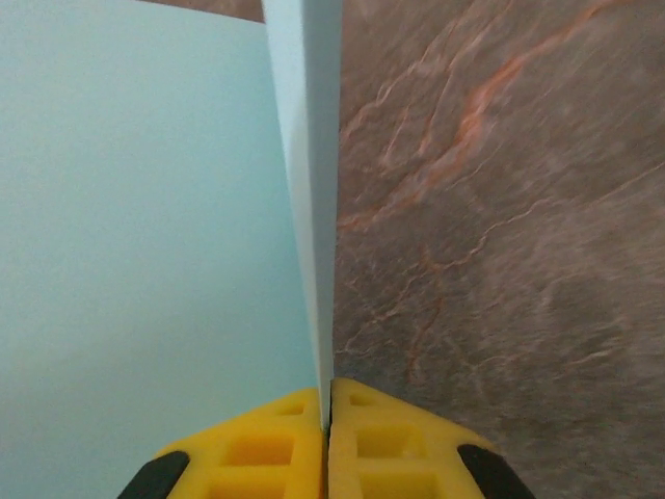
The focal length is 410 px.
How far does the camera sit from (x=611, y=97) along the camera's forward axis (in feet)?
0.394

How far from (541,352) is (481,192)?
2.06 inches

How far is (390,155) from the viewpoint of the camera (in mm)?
151

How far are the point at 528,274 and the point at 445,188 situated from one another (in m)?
0.039

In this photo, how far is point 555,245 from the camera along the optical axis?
12.1cm

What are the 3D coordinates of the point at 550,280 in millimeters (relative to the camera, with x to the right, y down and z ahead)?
(66, 9, 120)

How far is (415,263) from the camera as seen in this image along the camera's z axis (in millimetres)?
140

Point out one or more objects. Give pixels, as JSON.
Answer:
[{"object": "paper plane", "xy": [310, 208]}]

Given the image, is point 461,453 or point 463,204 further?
point 463,204

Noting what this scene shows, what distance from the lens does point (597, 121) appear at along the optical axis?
0.121m

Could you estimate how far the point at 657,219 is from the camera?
0.111 m

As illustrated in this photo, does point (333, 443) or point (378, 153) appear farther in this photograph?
point (378, 153)

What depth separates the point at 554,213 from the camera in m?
0.123

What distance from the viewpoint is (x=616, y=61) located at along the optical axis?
12.1 cm

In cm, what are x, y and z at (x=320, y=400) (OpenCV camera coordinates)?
(-0.1, 2.9, 7.8)

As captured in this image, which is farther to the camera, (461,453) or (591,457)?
(591,457)

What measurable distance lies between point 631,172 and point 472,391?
79 mm

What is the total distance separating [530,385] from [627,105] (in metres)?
0.086
